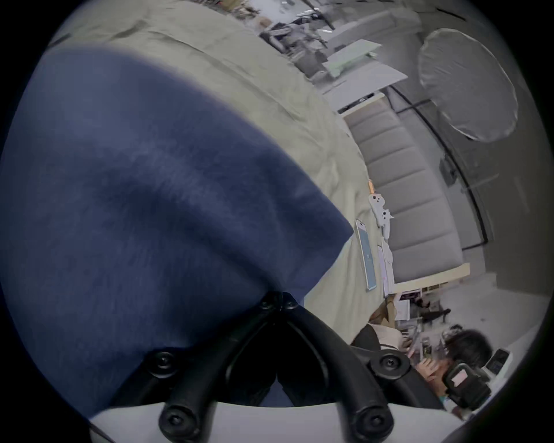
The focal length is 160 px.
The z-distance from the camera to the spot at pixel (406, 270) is 21.7 inches.
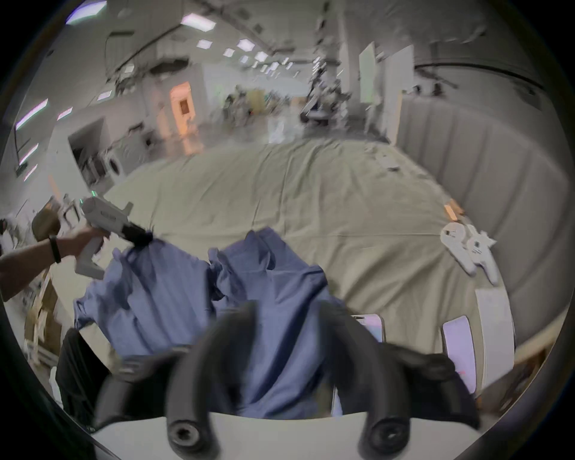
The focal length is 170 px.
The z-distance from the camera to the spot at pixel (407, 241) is 12.3 inches.
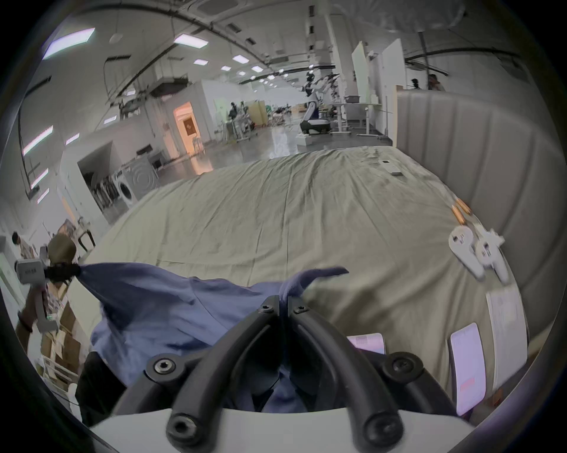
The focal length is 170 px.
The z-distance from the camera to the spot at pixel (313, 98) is 120.4 inches.
